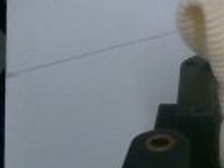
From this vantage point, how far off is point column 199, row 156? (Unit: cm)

7.5

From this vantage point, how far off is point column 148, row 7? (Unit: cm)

16.4

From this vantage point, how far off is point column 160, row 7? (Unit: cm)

16.2

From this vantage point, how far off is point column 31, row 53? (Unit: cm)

16.9

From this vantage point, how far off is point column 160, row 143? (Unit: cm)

7.2

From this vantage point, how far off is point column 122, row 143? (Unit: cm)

14.0

